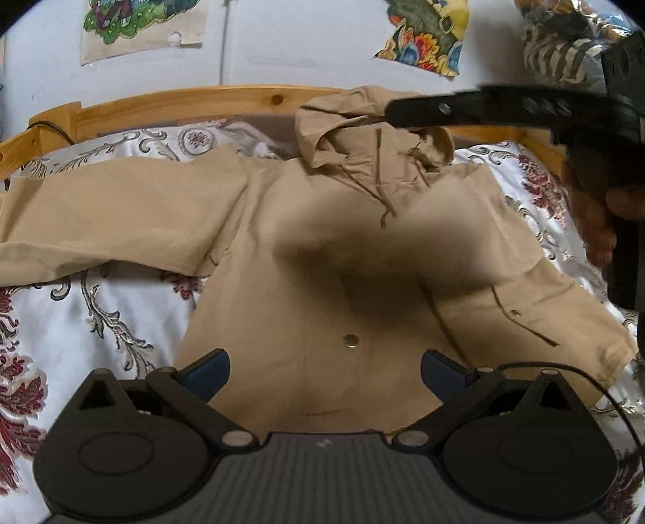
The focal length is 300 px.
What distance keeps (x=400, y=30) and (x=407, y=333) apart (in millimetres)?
618

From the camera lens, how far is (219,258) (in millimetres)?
300

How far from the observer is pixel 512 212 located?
46.6cm

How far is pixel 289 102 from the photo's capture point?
461mm

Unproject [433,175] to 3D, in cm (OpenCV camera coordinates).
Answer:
(19.6, -18.8, 49.5)

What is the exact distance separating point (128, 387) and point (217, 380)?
0.046 m

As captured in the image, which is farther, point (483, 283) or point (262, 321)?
point (483, 283)

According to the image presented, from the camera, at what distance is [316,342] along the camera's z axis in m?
0.270

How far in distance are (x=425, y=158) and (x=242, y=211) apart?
1.176 feet

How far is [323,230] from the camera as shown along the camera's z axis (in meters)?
0.372

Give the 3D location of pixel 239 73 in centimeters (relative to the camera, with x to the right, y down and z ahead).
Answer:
(-16.2, -38.7, 45.0)

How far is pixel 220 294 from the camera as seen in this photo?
0.892 feet

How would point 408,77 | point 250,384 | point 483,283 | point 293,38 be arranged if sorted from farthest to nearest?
point 408,77
point 293,38
point 483,283
point 250,384

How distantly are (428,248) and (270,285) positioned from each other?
221mm

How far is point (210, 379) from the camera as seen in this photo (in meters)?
0.115

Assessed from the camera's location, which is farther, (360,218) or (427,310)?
(360,218)

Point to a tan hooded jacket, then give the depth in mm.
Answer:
[306, 282], 314 mm

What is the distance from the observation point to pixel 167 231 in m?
0.242

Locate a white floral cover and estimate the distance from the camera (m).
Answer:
[92, 323], 0.190 m
